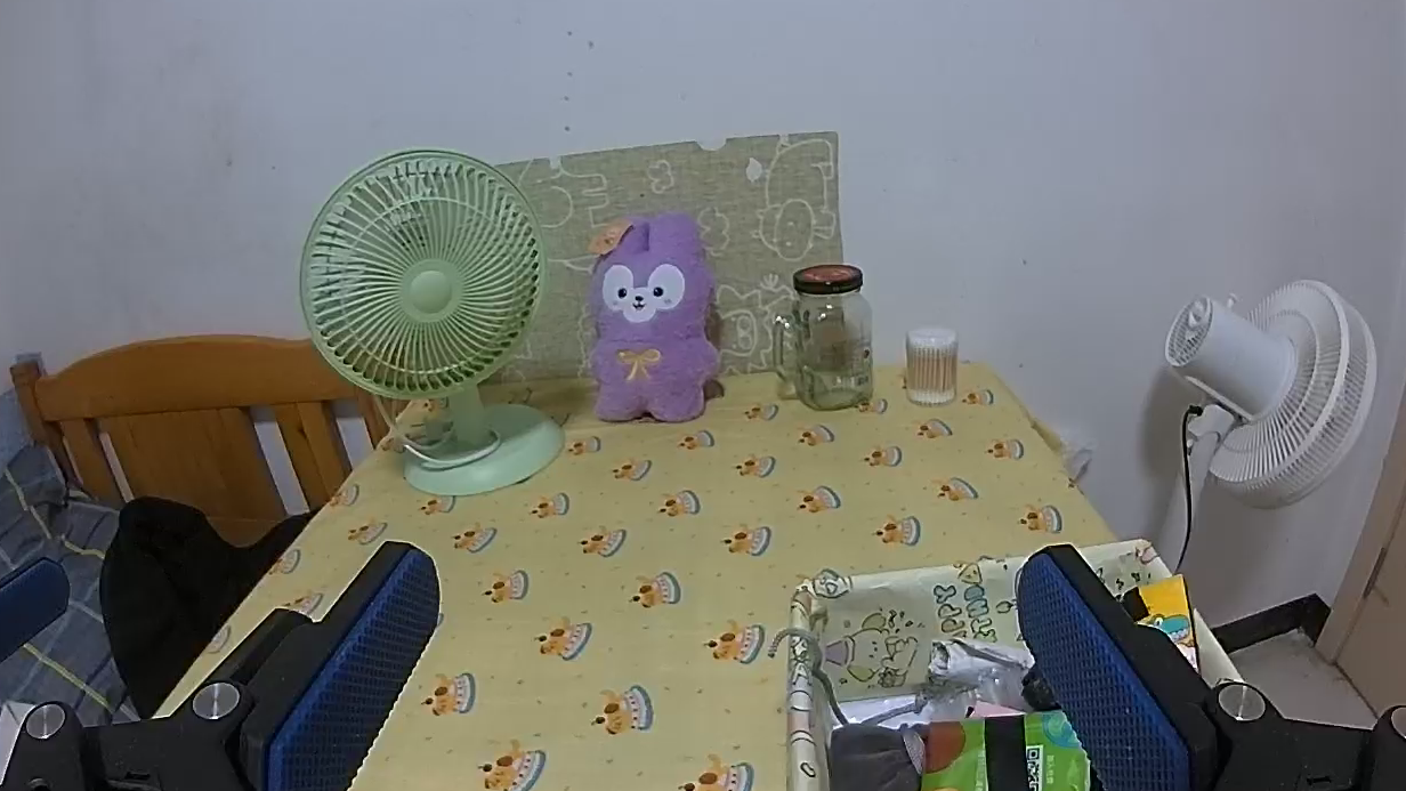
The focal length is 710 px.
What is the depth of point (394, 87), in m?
0.742
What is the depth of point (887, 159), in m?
0.774
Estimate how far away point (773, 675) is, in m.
0.402
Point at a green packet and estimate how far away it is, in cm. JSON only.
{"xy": [988, 766], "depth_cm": 24.4}
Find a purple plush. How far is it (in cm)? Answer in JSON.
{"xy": [652, 288], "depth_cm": 74.2}
